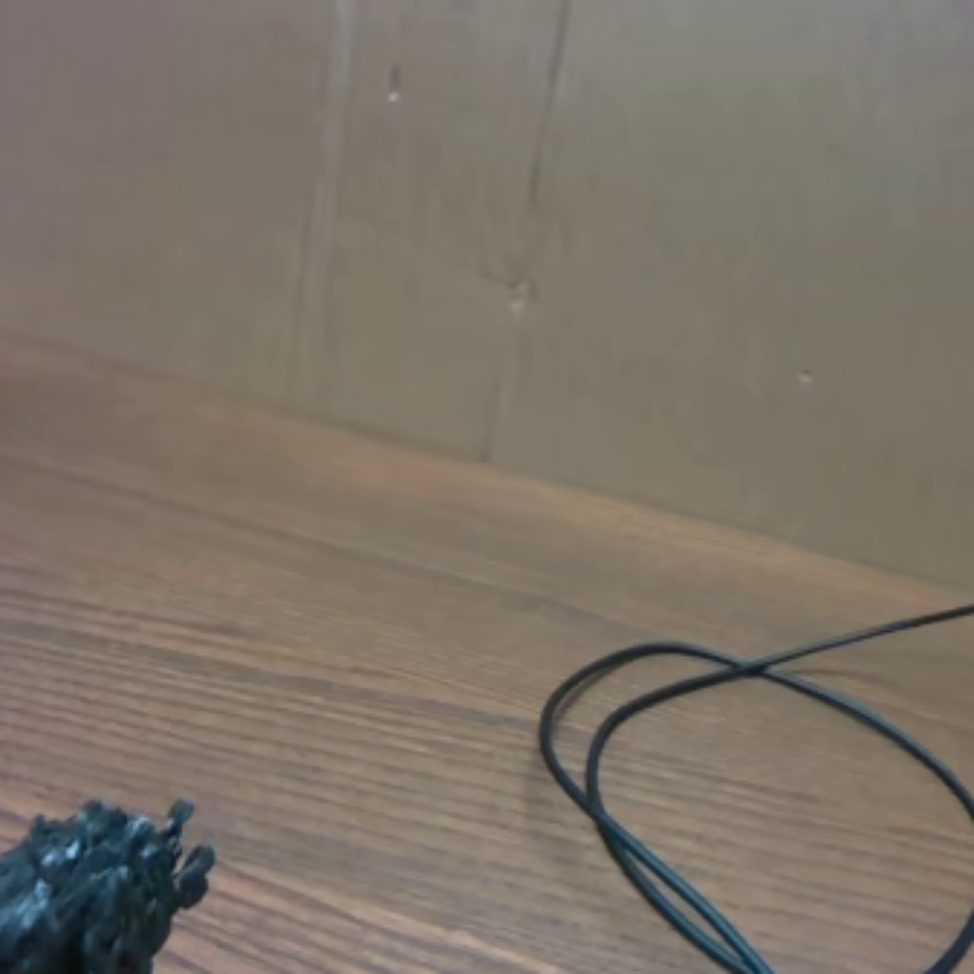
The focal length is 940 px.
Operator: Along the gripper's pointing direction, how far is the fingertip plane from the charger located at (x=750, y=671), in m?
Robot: approximately 0.33 m
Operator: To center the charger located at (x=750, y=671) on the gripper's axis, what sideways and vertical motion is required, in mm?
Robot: 62 mm to the right and 201 mm down
